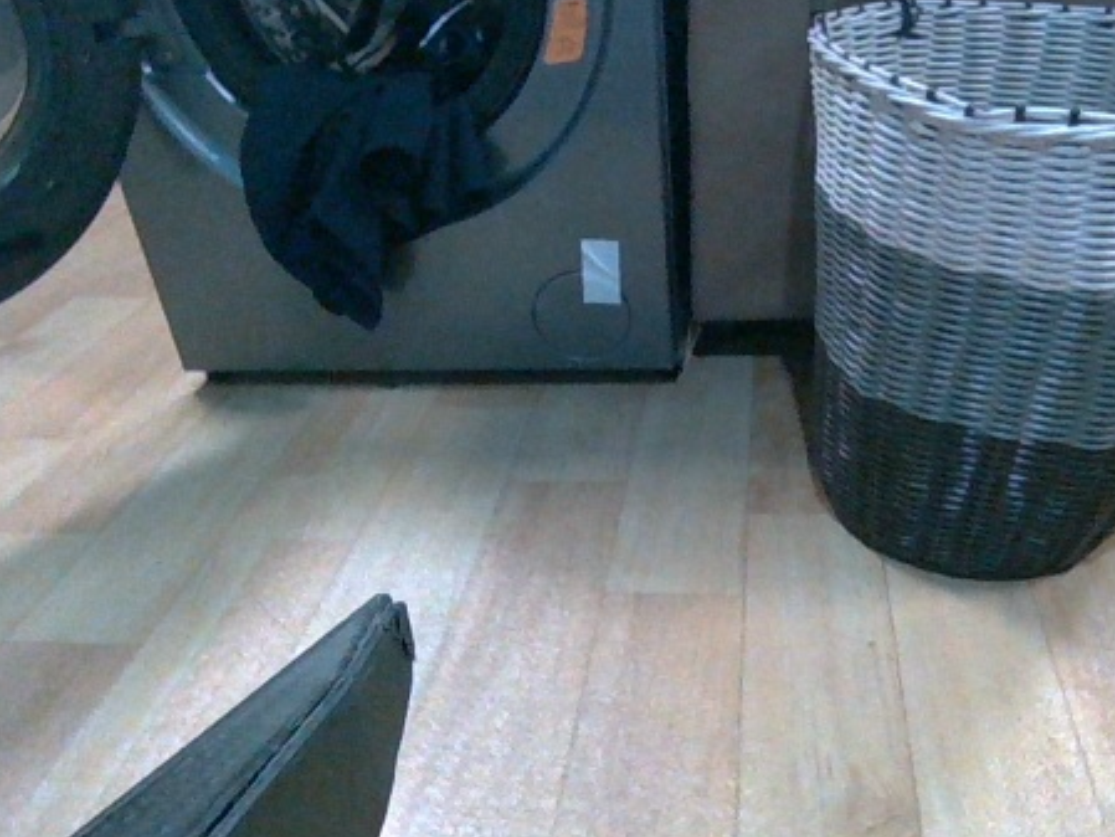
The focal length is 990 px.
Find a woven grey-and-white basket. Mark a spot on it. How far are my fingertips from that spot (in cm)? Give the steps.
Where the fingertips would meet: pixel (786, 614), depth: about 10.0 cm
Woven grey-and-white basket: pixel (1069, 194), depth: about 69.6 cm
Forward = object depth - fingertip depth = 69.6 - 10.0 = 59.6 cm
Right of the fingertips: about 24.6 cm
Down from the fingertips: about -16.2 cm
Total distance = sqrt(forward^2 + right^2 + down^2) = sqrt(59.6^2 + 24.6^2 + (-16.2)^2) = 66.5 cm
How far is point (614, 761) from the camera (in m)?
0.731
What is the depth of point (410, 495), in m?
1.012
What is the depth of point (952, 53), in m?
0.952
